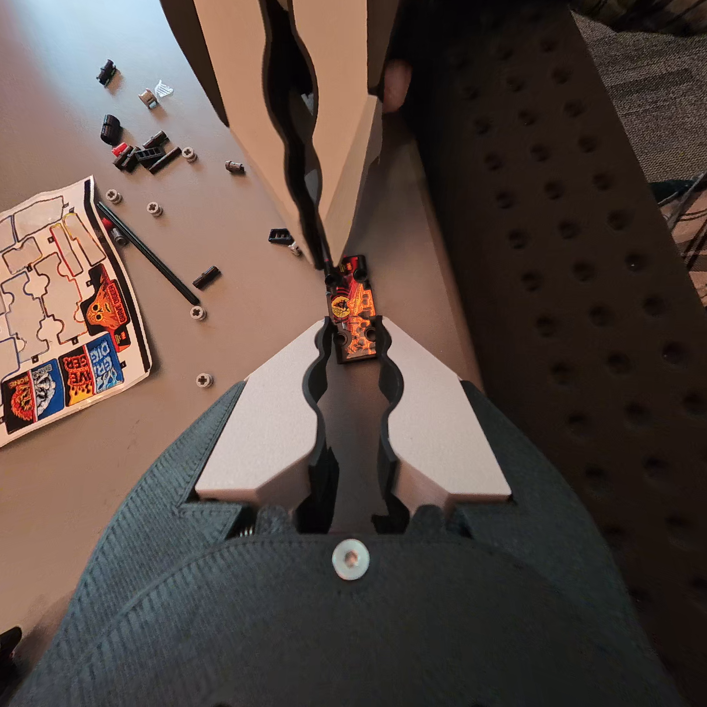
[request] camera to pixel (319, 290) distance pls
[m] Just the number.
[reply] 0.165
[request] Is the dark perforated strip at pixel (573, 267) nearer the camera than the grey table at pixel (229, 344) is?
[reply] Yes
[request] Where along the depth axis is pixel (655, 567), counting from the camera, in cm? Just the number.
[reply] 11.2
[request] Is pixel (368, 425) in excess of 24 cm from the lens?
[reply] No
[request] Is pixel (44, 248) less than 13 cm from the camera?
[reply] No
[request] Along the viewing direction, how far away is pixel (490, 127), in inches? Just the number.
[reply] 6.0
